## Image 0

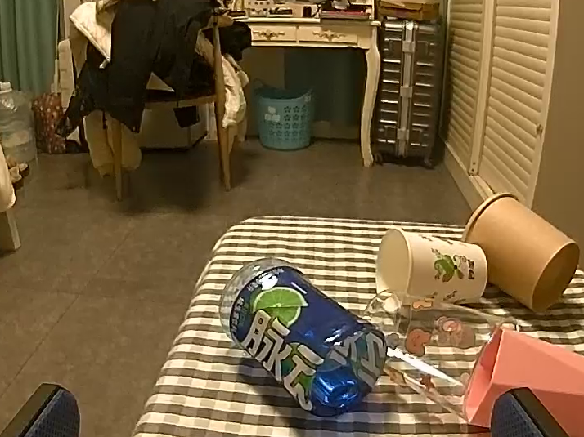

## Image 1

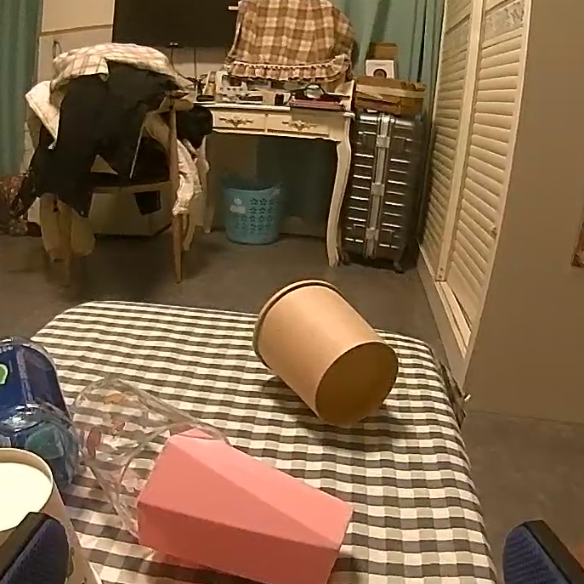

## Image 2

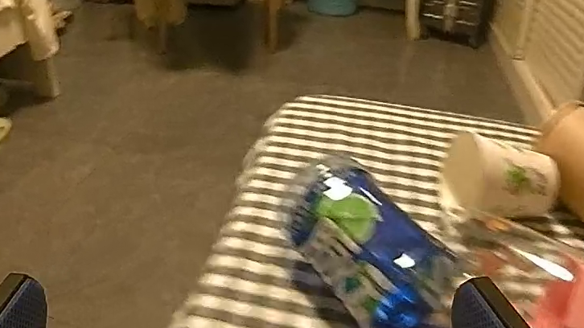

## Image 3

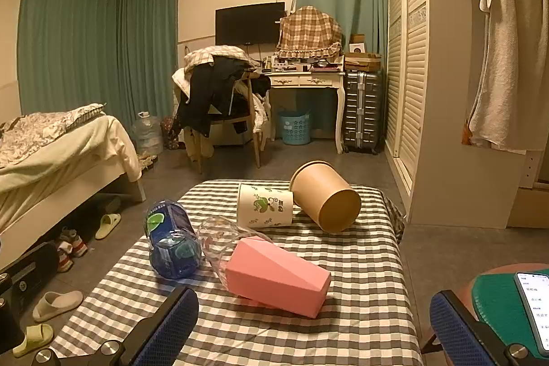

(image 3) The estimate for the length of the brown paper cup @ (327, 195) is 11.9 cm.
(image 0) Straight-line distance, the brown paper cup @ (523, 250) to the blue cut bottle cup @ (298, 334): 22.7 cm.
